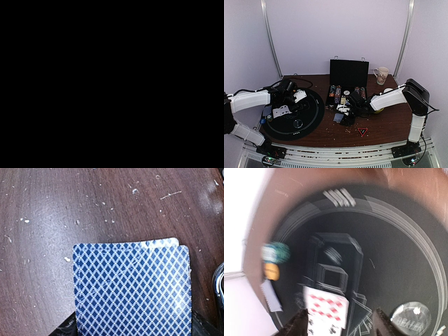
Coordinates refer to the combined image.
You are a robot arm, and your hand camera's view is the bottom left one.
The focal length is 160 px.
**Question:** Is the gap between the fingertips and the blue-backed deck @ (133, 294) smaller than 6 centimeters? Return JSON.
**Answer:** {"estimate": true}

